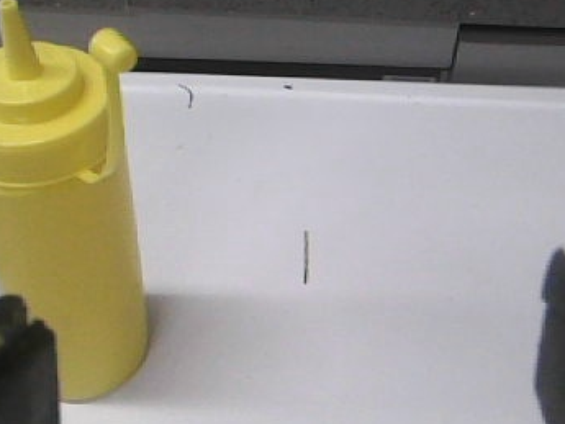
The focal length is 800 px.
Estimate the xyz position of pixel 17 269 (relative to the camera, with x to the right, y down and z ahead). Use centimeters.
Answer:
(-10.2, 2.2, 31.4)

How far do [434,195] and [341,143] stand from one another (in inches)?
2.78

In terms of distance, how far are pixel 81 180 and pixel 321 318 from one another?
178 mm

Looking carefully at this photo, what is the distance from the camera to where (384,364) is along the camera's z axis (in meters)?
0.408

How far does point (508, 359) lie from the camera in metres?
0.413

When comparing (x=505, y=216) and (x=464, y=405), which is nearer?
(x=464, y=405)

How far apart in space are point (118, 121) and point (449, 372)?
0.230m

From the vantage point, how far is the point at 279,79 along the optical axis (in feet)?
1.844

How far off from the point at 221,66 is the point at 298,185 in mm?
129

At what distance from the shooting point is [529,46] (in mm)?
551

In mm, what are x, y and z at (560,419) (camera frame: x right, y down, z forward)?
(36, 27, 110)

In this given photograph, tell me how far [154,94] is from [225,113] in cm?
5.3

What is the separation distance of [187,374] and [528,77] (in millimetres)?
327

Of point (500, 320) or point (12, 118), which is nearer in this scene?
point (12, 118)

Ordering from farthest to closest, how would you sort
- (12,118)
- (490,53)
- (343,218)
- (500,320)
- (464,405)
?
(490,53) > (343,218) > (500,320) > (464,405) > (12,118)

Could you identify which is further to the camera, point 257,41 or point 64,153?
point 257,41

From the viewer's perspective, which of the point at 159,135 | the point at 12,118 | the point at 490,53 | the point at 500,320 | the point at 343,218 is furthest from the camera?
the point at 490,53

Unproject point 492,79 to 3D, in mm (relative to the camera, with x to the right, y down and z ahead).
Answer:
(150, -95, 572)

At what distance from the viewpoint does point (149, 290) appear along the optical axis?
1.423 ft

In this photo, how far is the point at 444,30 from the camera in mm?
545

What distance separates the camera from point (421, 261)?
17.90 inches

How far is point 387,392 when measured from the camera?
397 millimetres

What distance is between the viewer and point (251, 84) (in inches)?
21.95
